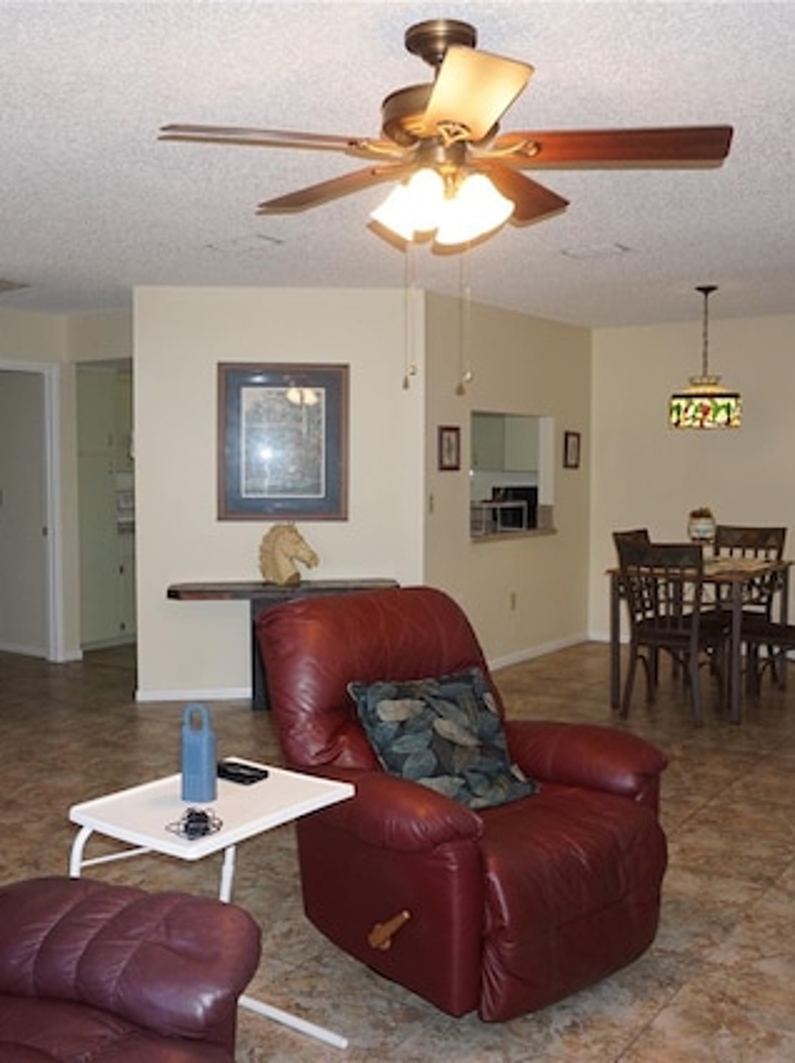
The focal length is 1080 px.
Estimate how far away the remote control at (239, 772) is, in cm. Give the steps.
Edges: (217, 765), (267, 778)
Physical size across the view ≈ 12.7 cm
Apparent size = √((267 − 217)² + (778 − 765)²) = 52 px
Distance = focal length × physical size ÷ apparent size = 1080 × 12.7 ÷ 52 = 263.8 cm
